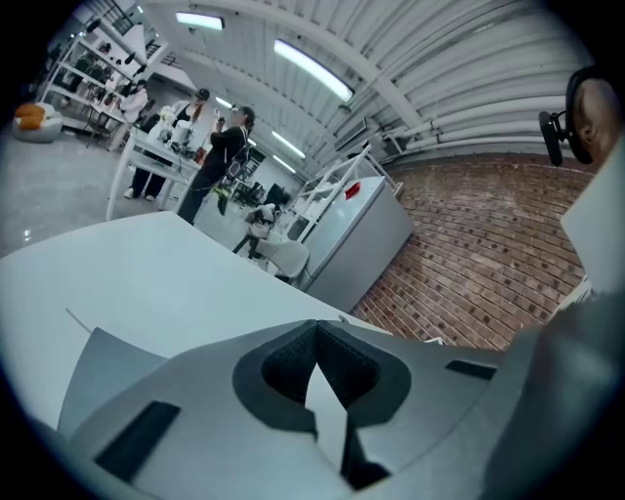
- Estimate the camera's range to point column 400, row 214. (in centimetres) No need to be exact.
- 104 cm
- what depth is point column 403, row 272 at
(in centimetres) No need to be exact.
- 109 cm
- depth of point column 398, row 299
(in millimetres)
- 1002 mm
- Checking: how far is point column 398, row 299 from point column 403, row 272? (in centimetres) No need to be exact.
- 22 cm
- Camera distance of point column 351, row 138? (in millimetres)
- 2202 mm
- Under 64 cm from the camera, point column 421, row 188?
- nope
